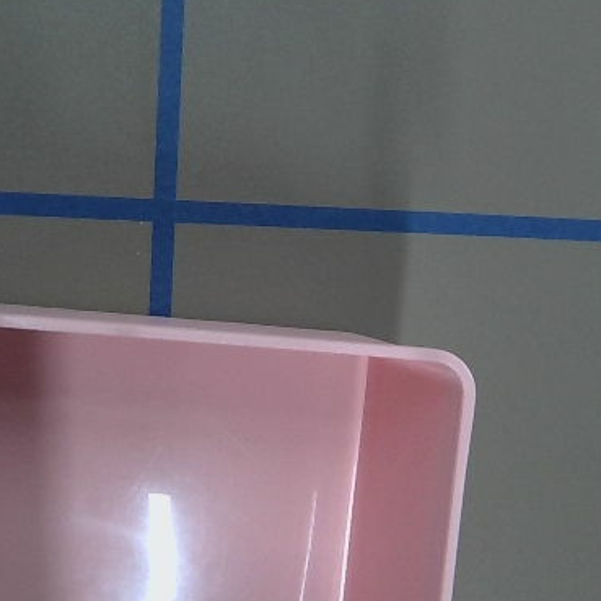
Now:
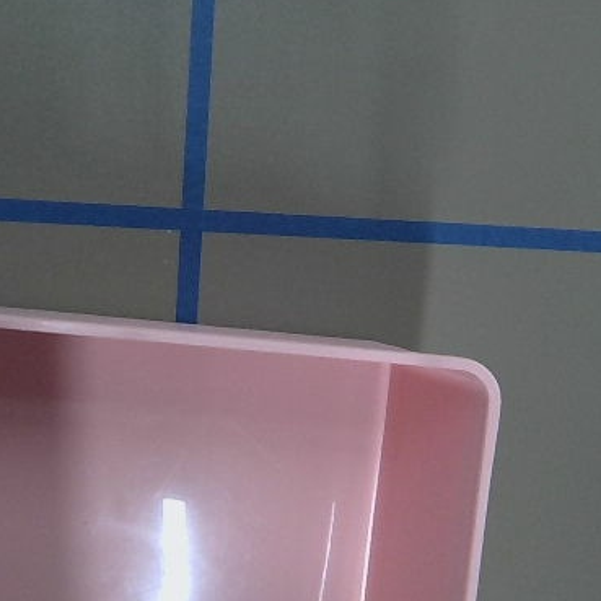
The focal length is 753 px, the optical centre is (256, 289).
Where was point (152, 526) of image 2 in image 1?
[127, 524]
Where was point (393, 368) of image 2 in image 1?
[370, 361]
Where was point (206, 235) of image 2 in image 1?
[178, 226]
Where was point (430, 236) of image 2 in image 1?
[407, 226]
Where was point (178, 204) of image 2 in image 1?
[150, 195]
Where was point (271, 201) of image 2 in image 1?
[245, 191]
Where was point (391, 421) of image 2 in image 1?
[369, 413]
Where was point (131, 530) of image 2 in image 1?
[105, 527]
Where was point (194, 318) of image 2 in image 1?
[168, 311]
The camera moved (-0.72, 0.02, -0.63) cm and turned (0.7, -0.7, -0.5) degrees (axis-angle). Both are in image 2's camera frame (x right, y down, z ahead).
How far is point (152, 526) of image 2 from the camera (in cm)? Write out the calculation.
Match in image 1: (127, 524)
Lens distortion: small
Without the rotation = (127, 524) rotated by (-0.7, 0.7, 0.5) degrees = (134, 533)
Shift in x = 134 - 152 = -18 px
Pixels from centre = 134 - 256 = -122 px
Depth = (focal length · move right - pixels from centre · move ahead) / shift = (753 · (-0.72) - (-122) · (-0.63)) / (-18) = (-542.16 - 76.86) / (-18) = -619.02 / (-18) = 34.4 cm
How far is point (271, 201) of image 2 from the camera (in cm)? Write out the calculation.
Match in image 1: (245, 191)
Lens distortion: small
Without the rotation = (245, 191) rotated by (-0.7, 0.7, 0.5) degrees = (255, 200)
Shift in x = 255 - 271 = -16 px
Pixels from centre = 255 - 256 = -1 px
Depth = (focal length · move right - pixels from centre · move ahead) / shift = (753 · (-0.72) - (-1) · (-0.63)) / (-16) = (-542.16 - 0.63) / (-16) = -542.79 / (-16) = 33.9 cm
